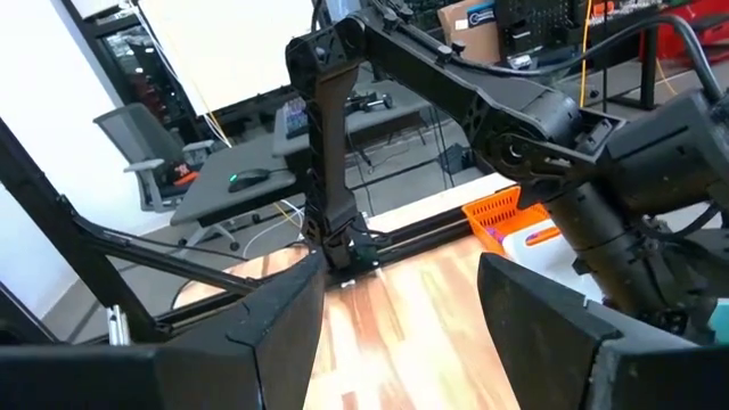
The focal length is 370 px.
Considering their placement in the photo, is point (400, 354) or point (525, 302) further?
point (400, 354)

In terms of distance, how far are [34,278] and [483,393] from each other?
3.200m

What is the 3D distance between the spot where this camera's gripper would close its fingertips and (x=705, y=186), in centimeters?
22.4

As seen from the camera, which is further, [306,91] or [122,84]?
[122,84]

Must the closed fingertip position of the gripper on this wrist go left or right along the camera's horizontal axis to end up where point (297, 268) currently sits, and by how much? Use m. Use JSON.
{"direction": "left", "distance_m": 0.029}

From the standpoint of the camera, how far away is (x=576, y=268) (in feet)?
1.003

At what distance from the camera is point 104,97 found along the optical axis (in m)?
2.993

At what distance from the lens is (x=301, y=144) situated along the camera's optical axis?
100.2 centimetres

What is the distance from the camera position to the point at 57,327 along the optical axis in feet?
8.118

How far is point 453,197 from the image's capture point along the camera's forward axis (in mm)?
796

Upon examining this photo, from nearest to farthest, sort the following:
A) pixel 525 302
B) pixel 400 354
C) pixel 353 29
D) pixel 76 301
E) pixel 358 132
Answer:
pixel 525 302 < pixel 353 29 < pixel 400 354 < pixel 358 132 < pixel 76 301

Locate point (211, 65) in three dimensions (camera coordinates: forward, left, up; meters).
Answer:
(2.736, 1.199, 1.039)

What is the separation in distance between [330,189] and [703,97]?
0.419 meters

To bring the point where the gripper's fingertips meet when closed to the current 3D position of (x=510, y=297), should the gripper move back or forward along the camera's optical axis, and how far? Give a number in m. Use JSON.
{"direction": "back", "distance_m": 0.024}

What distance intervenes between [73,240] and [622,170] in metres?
0.672

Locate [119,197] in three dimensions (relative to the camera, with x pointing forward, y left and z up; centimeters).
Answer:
(297.9, 206.3, 5.6)

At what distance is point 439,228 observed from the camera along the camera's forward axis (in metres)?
0.690

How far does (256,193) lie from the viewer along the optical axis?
0.996 meters

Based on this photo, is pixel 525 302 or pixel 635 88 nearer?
pixel 525 302

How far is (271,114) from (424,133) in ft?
4.796

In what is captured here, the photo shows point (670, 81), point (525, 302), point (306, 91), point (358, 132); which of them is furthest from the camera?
point (670, 81)

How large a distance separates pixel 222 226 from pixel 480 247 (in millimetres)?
2732

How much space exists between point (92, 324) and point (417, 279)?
8.838ft

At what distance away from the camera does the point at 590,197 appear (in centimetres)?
27.2

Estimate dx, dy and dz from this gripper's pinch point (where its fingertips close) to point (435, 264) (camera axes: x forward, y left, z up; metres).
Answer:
(0.512, -0.098, -0.083)

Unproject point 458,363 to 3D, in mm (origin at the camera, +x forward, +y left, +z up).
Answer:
(448, -106, -195)

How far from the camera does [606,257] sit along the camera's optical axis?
0.279m
